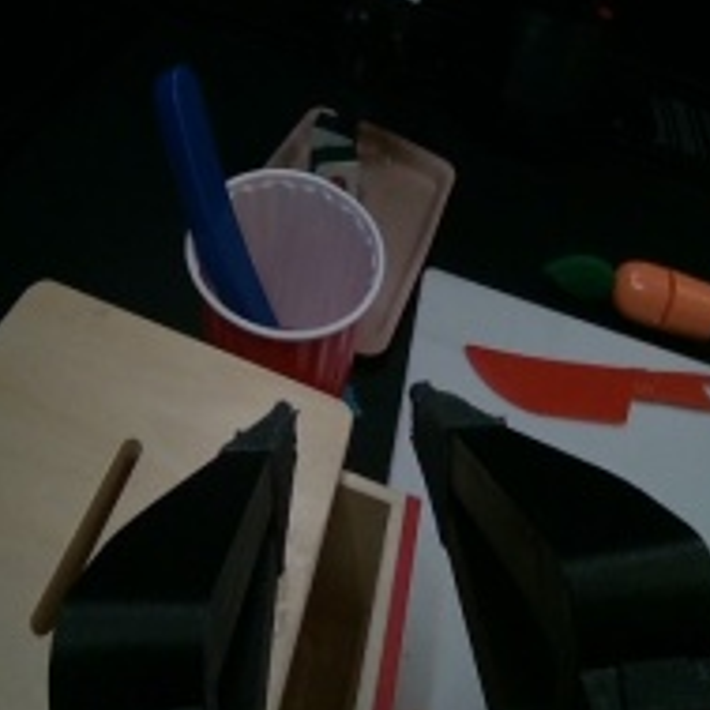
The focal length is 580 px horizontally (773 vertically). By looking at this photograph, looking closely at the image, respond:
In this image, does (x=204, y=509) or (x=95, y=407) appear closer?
(x=204, y=509)

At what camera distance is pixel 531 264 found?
47.5 cm

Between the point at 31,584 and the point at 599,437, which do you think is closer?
the point at 31,584

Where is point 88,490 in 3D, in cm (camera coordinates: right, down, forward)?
(-9.2, 3.5, 19.8)

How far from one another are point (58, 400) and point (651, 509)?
202mm

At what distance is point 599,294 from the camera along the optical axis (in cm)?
45.2

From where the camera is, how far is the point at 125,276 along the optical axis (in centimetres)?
40.2

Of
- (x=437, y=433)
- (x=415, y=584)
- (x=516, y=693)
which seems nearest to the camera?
(x=516, y=693)

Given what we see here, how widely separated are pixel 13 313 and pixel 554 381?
12.92 inches

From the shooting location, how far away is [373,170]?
20.24 inches

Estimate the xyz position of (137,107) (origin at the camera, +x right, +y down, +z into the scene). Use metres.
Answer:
(-0.200, -0.170, 0.520)

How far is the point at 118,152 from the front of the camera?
0.479 metres

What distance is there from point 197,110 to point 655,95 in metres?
0.620

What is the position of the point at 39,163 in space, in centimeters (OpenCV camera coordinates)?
(-25.4, -11.6, 45.5)

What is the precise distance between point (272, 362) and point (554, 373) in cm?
23.0

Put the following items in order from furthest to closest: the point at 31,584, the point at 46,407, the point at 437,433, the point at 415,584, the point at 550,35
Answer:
the point at 550,35 → the point at 415,584 → the point at 46,407 → the point at 31,584 → the point at 437,433

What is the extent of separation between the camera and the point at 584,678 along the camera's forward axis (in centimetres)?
7.2

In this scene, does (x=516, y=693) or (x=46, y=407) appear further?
(x=46, y=407)

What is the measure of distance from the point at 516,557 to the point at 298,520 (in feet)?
0.412

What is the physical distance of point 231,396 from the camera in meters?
0.228

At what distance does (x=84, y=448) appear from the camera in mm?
206

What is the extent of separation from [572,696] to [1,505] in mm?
186

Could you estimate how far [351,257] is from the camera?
315 mm
